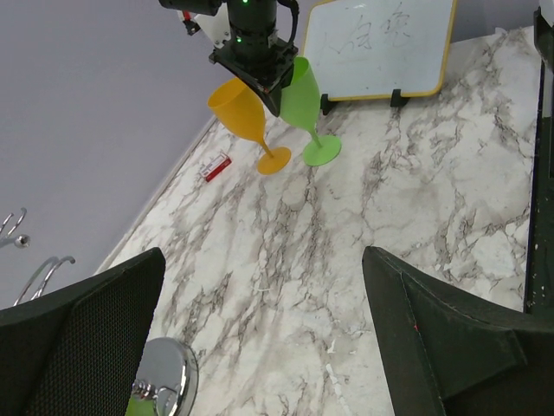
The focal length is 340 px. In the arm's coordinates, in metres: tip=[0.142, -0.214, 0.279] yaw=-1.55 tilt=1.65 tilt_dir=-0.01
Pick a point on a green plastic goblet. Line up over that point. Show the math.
Green plastic goblet: pixel (300, 99)
Where the gripper would land: (397, 408)
Error right in the image ≈ -0.017 m
Error up in the image ≈ 0.376 m
Image right, in the arm's axes = (cos(yaw), sin(yaw)) = (cos(-1.55), sin(-1.55)) = (0.021, -1.000)
Image up, in the arm's axes = (-sin(yaw), cos(yaw)) = (1.000, 0.021)
Move = error right · image right + error up · image up = -0.017 · (0.021, -1.000) + 0.376 · (1.000, 0.021) = (0.376, 0.025) m
Target = tip + move = (0.142, -0.214) + (0.376, 0.025) = (0.518, -0.189) m
Distance to move = √(0.376² + 0.025²) = 0.377 m
Lined up already (within 0.02 m)? 0.377 ≥ 0.02, so no
